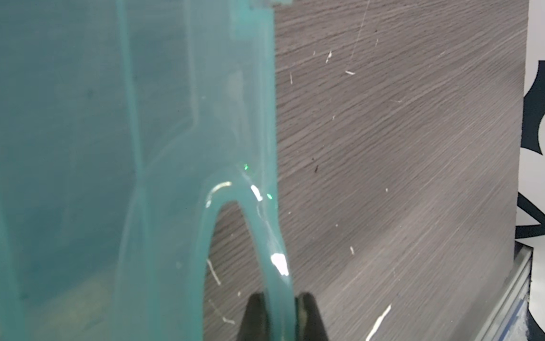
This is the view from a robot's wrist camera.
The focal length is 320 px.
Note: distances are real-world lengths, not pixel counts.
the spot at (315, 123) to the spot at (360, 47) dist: 48 mm
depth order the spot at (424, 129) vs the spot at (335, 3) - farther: the spot at (424, 129)
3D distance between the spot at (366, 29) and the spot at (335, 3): 27 mm
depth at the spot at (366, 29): 163 mm
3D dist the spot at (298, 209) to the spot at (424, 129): 125 mm
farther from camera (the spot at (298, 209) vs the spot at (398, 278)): the spot at (398, 278)
